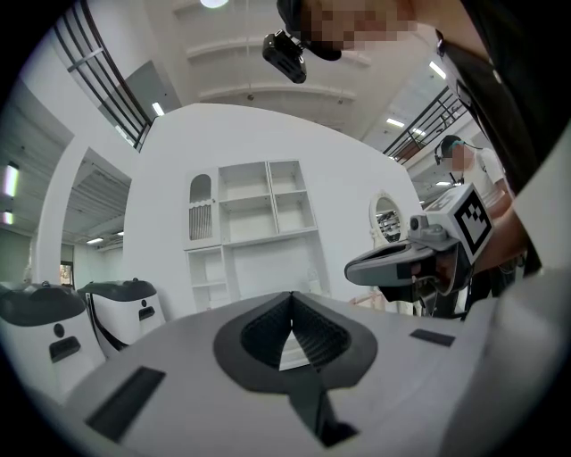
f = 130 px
1. The surface at (231, 125) or the surface at (195, 178): which one is nearer the camera?
The surface at (195, 178).
2. camera to the surface at (381, 139) distance pls
3.99 m.
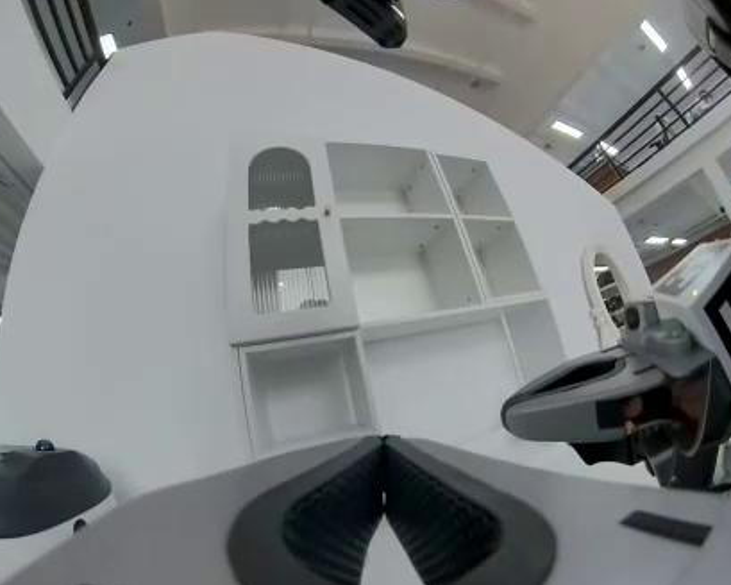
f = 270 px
3. The surface at (513, 356) or the surface at (369, 228): which one is nearer the camera?
The surface at (369, 228).
4. camera to the surface at (485, 117) distance pls
1.76 m.
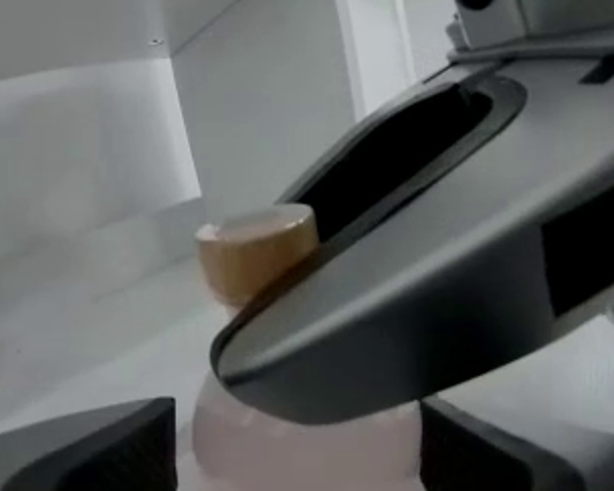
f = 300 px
5. The surface at (37, 269) or the surface at (546, 421): which one is nearer the camera?
The surface at (546, 421).
6. camera to the surface at (566, 395) distance pls
0.13 m.
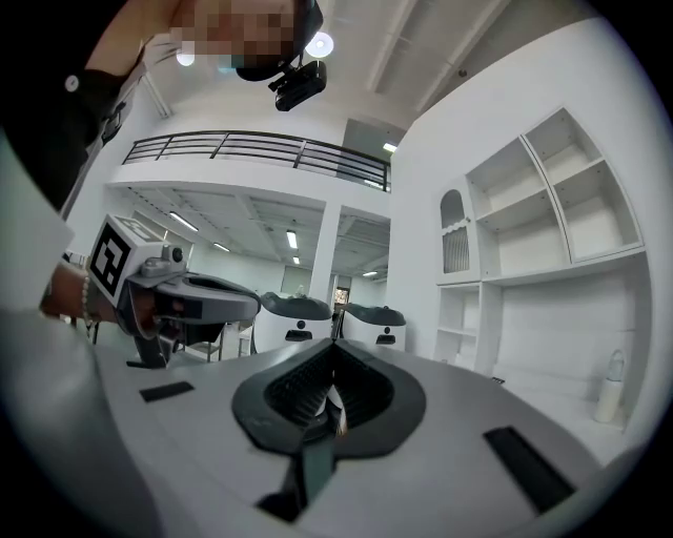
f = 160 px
7. The surface at (270, 287) or the surface at (406, 288): which one is nearer the camera?
The surface at (406, 288).
8. camera to the surface at (388, 343) distance pls
1.12 m.
